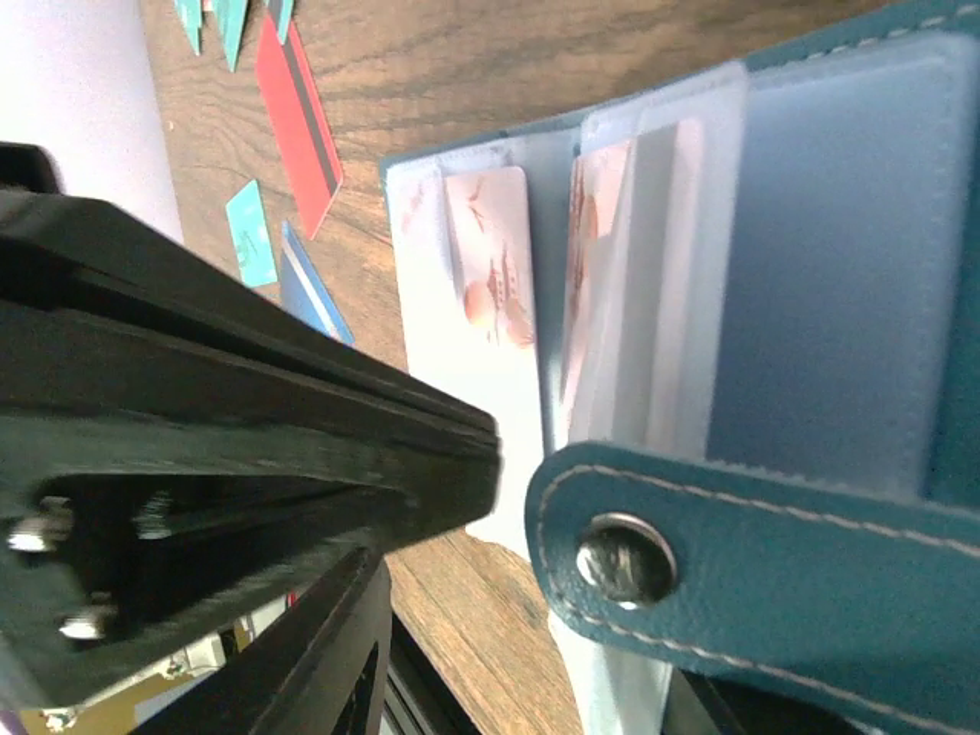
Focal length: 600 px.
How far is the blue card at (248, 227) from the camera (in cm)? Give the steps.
Real span ≈ 5.5 cm
Opposite edges: (240, 190), (261, 285)
Apparent span = √((261 - 240)² + (285 - 190)²) = 97 px
Depth = focal length × real span / apparent span = 600 × 5.5 / 97 = 34.0 cm
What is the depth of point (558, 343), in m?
0.120
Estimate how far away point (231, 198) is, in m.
0.364
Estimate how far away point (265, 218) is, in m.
0.309
